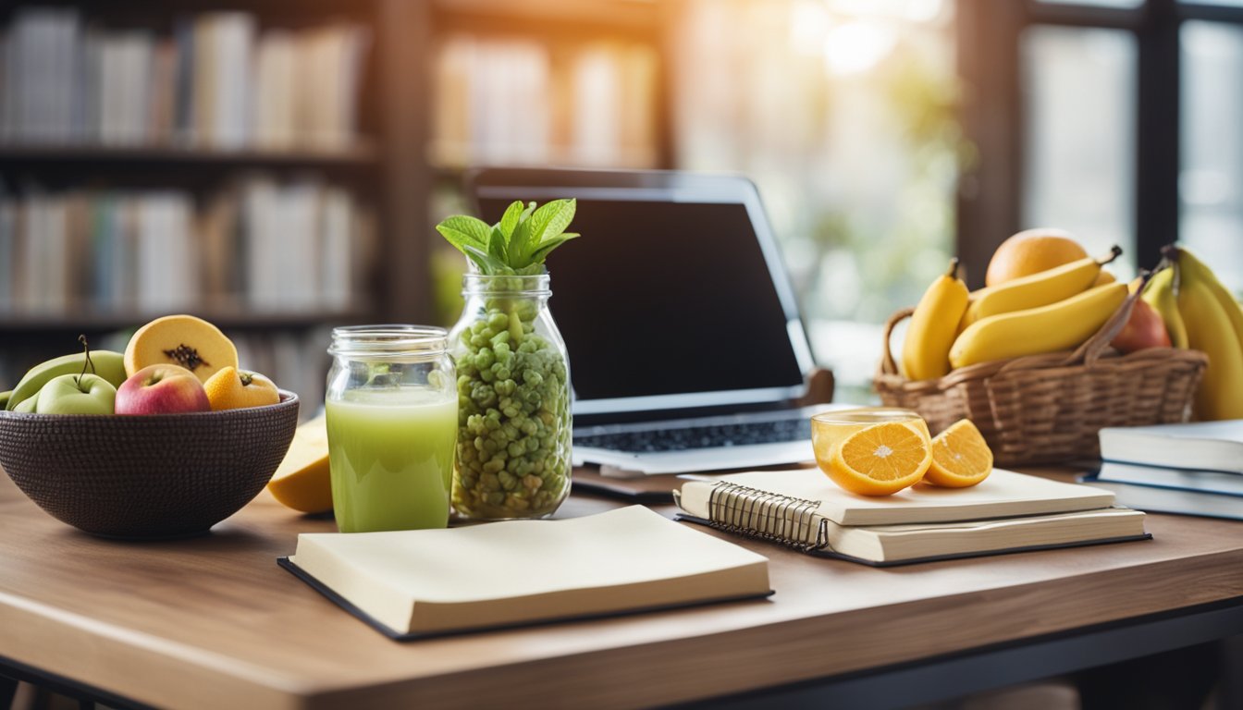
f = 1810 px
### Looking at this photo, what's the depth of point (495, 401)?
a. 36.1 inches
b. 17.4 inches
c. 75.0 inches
a

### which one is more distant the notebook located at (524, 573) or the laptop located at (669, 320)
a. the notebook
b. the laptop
b

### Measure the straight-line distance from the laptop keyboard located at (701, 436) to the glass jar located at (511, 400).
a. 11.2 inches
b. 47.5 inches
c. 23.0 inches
a

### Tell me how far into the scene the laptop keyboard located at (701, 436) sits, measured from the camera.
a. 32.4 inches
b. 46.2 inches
b

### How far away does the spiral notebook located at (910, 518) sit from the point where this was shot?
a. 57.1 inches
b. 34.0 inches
b

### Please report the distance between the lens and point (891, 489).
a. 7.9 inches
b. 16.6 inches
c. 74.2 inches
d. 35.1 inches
d

